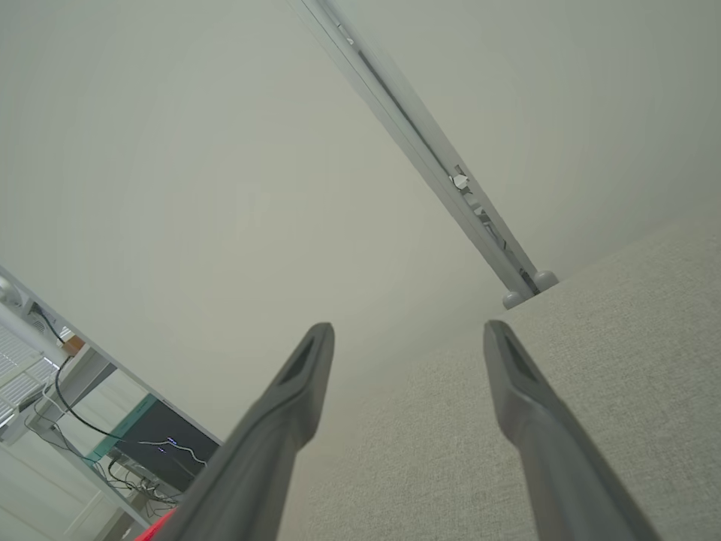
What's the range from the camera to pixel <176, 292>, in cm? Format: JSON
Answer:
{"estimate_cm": 92.8}
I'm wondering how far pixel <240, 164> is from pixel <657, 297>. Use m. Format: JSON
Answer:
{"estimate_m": 0.700}
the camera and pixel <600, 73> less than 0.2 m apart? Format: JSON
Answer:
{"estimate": false}
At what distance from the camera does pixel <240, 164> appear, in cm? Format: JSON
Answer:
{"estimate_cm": 73.9}
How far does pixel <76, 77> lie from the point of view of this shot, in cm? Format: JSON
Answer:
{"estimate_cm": 73.2}
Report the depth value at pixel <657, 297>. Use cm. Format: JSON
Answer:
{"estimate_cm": 27.7}
